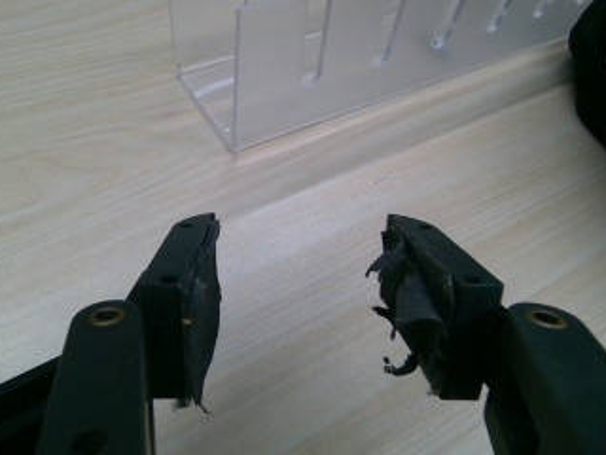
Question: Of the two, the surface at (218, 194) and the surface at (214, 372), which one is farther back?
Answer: The surface at (218, 194) sits farther back.

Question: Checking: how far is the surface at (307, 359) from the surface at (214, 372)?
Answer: I'd say 3.2 cm.

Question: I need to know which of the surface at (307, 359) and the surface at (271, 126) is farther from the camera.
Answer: The surface at (271, 126), I'd say.

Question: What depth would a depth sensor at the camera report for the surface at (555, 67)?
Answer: Roughly 27.2 cm.

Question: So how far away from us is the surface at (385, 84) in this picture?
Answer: It's about 21.5 cm away.

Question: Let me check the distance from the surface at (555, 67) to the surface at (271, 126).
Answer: approx 19.8 cm

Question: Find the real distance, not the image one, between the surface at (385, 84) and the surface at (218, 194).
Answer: My estimate is 10.5 cm.

